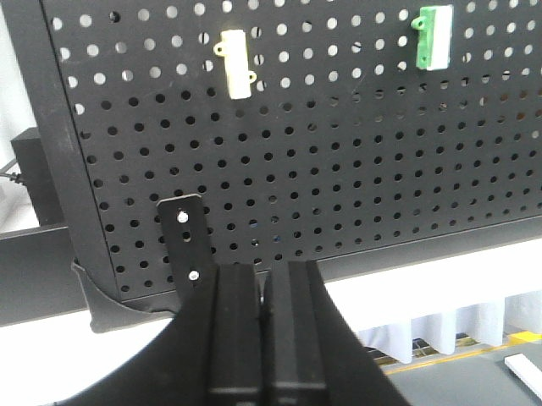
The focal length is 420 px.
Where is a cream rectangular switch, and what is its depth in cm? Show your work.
Pixel: (235, 63)
Edge pixels: (226, 31), (244, 98)
Size in pixels = √((244 - 226)² + (98 - 31)²) = 69 px
True size ≈ 3.9 cm
Depth = focal length · true size / size in pixels = 420 · 3.9 / 69 = 23.7 cm
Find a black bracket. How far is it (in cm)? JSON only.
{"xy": [187, 241], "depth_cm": 28.3}
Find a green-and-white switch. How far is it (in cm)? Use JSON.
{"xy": [432, 38], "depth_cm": 25.6}
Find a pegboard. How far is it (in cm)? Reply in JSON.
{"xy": [356, 169], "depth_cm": 29.4}
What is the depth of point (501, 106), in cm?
30.2
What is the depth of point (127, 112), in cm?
24.9
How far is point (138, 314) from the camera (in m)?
0.296
